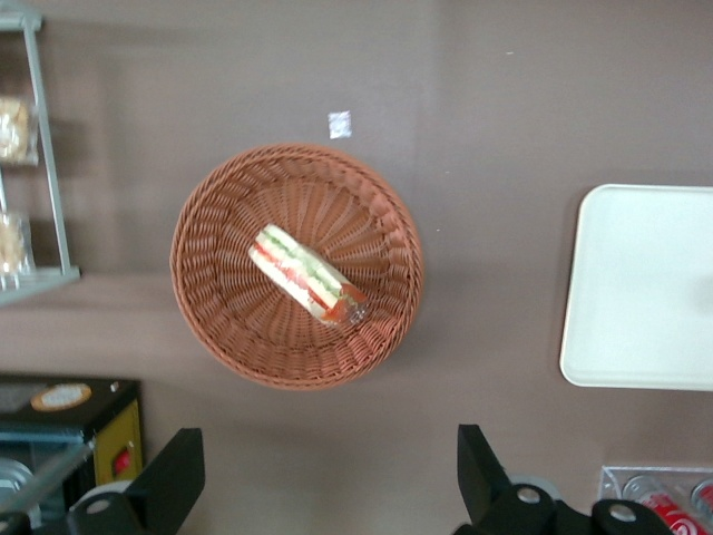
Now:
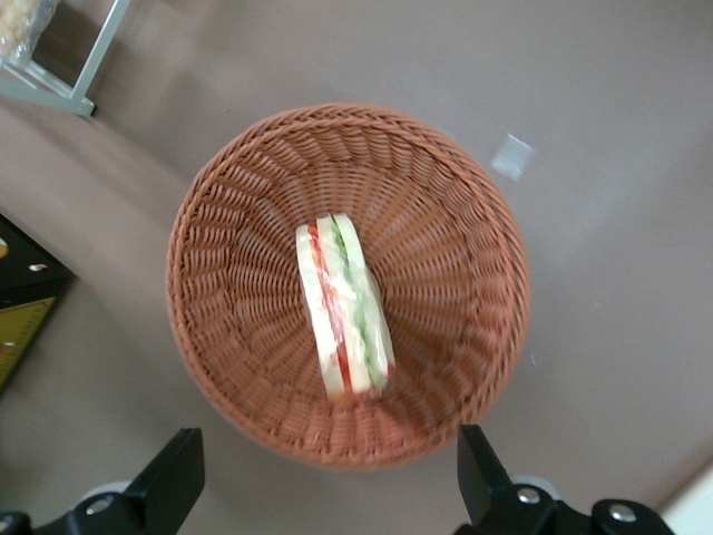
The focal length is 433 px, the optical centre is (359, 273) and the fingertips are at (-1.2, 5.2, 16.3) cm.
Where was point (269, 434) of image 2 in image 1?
[316, 379]
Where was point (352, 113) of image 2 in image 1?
[230, 165]
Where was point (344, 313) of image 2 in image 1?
[301, 274]
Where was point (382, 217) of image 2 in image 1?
[291, 211]
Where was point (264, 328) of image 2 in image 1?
[272, 324]
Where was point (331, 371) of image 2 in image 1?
[313, 307]
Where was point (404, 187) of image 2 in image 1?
[291, 185]
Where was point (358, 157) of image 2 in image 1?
[253, 187]
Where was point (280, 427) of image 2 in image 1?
[321, 371]
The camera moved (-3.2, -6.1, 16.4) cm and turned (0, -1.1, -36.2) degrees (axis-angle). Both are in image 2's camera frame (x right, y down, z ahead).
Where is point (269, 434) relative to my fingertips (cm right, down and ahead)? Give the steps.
Same point in image 1: (316, 379)
Lens distortion: small
Corrected for the turn = (316, 379) rotated by (0, 1.1, 36.2) degrees = (270, 335)
Parallax in y = 335 - 434 = -99 px
Pixels from centre = 335 - 273 = 62 px
Depth = (focal length * move down - pixels from centre * move ahead) / parallax = (433 * (-6.1) - 62 * 16.4) / (-99) = (-2641.3 - 1016.8) / (-99) = -3658.1 / (-99) = 37.0 cm
Right of the camera = (x - centre x) * depth / focal length = (269 - 359) * 37.0 / 433 = -7.7 cm
Down from the camera = (y - centre y) * depth / focal length = (434 - 273) * 37.0 / 433 = 13.8 cm
Offset = (right, down, depth) - fingertips = (-7.7, 13.8, 37.0) - (-1.2, 5.2, 16.3) = (-6.5, 8.6, 20.7) cm
Between the fingers? no
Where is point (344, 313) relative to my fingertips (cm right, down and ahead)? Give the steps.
Same point in image 1: (301, 274)
Lens distortion: small
Corrected for the turn = (301, 274) rotated by (0, 1.1, 36.2) degrees = (319, 242)
Parallax in y = 242 - 313 = -71 px
Pixels from centre = 242 - 273 = -31 px
Depth = (focal length * move down - pixels from centre * move ahead) / parallax = (433 * (-6.1) - (-31) * 16.4) / (-71) = (-2641.3 - (-508.4)) / (-71) = -2132.9 / (-71) = 30.0 cm
Right of the camera = (x - centre x) * depth / focal length = (344 - 359) * 30.0 / 433 = -1.0 cm
Down from the camera = (y - centre y) * depth / focal length = (313 - 273) * 30.0 / 433 = 2.8 cm
Offset = (right, down, depth) - fingertips = (-1.0, 2.8, 30.0) - (-1.2, 5.2, 16.3) = (0.2, -2.4, 13.7) cm
Between the fingers? no
